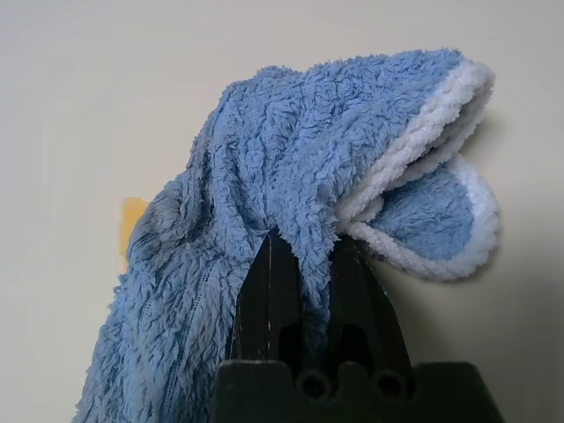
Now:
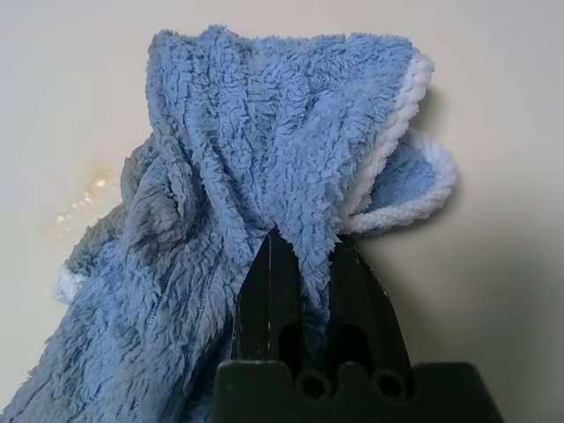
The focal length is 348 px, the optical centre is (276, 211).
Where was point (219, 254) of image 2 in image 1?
moved
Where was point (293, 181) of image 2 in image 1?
moved
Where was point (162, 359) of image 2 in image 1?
moved
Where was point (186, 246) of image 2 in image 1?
moved
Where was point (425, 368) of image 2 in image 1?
on the gripper
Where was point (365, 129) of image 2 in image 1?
moved
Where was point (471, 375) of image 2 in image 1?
on the gripper
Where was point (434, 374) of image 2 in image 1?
on the gripper
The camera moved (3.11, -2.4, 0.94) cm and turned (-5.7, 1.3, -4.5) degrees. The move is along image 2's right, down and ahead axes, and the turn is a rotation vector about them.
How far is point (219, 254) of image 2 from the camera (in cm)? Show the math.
Same point in image 1: it moved, so can't triangulate
Depth ≈ 11.2 cm
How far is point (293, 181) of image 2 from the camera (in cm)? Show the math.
Same point in image 1: it moved, so can't triangulate
Depth ≈ 10.9 cm
